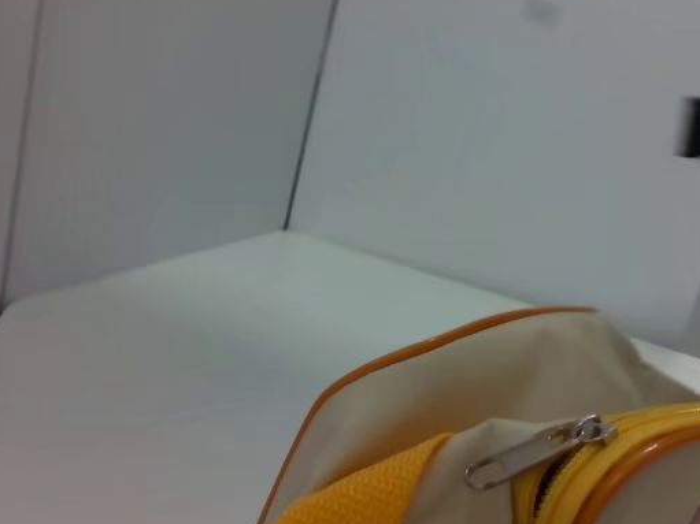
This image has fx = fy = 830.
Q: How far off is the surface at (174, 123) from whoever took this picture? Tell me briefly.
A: Depth: 623 mm.
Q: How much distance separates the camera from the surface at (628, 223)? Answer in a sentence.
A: The camera is 753 mm from the surface at (628, 223).
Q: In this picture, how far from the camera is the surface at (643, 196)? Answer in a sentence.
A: The surface at (643, 196) sits about 746 mm away.
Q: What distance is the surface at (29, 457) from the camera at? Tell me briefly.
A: About 356 mm.
